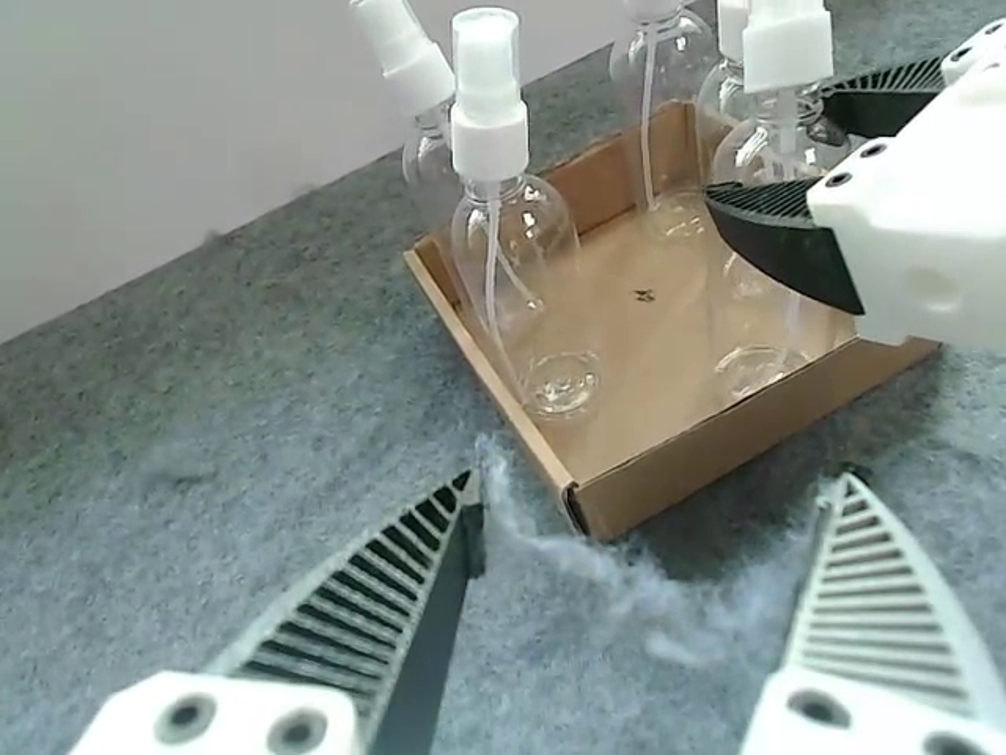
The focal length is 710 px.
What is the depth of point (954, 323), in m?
0.135
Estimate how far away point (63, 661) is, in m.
0.273
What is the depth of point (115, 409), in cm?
36.4
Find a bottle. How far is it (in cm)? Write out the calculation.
Location: (514, 243)
Opposite edges: (453, 231), (562, 200)
Size in the image = sqrt((562 - 453)**2 + (231 - 200)**2) = 113 px
Actual size ~ 3.7 cm
Distance from the camera = focal length * actual size / size in the image = 710 * 3.7 / 113 = 23.2 cm
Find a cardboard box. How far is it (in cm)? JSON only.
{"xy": [703, 439], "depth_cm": 22.1}
